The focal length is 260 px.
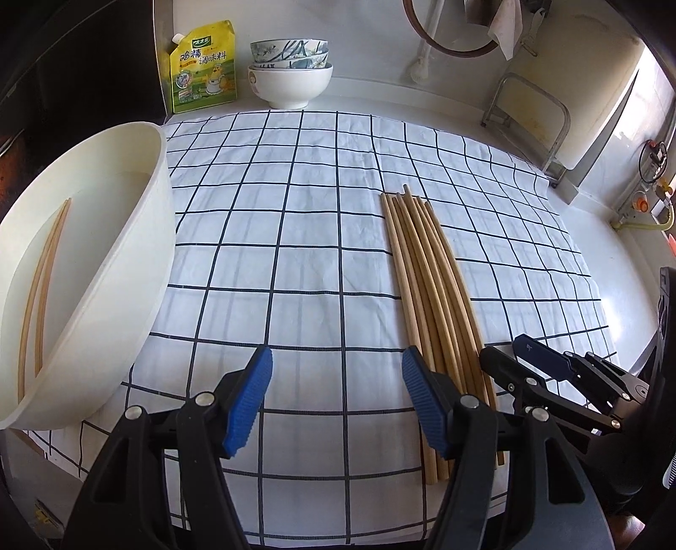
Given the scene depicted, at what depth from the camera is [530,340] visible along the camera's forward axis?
153 millimetres

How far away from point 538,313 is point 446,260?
0.366 feet

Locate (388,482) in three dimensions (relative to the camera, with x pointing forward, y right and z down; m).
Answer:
(0.113, 0.029, 0.113)

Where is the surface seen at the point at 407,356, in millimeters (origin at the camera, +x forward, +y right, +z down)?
(112, 32, 33)

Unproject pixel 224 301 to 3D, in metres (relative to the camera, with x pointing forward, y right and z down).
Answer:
(0.163, -0.076, 0.012)

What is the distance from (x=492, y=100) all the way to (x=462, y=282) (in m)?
0.538

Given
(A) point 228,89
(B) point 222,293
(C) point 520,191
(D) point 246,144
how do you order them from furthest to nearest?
(A) point 228,89 → (C) point 520,191 → (D) point 246,144 → (B) point 222,293

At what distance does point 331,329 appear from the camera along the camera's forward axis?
0.530 feet

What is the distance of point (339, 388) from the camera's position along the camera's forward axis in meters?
0.143

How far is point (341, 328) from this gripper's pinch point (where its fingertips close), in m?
0.032

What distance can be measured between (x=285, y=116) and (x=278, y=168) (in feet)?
0.394

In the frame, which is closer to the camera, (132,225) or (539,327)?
(132,225)

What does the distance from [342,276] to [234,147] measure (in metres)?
0.219

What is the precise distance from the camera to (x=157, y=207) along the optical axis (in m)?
0.116

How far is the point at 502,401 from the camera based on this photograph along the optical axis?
14.5cm

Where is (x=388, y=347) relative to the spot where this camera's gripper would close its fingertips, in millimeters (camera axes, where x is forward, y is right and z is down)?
(30, 33, 6)

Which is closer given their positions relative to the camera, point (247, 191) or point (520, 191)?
point (247, 191)

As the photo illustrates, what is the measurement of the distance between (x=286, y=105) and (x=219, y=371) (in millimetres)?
389

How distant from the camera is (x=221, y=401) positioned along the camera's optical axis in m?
0.074

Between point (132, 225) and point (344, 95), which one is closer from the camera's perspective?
point (132, 225)

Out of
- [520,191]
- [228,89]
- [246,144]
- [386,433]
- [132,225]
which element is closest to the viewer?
[132,225]

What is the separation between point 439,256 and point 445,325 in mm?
63

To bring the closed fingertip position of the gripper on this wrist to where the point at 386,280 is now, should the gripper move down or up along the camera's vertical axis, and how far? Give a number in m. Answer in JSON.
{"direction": "up", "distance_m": 0.037}

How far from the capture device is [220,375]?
13.7cm

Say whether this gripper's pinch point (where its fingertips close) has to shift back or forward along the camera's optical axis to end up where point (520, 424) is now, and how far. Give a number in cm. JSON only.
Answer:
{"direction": "back", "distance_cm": 6.8}

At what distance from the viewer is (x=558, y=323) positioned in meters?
0.187

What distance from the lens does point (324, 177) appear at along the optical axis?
245 mm
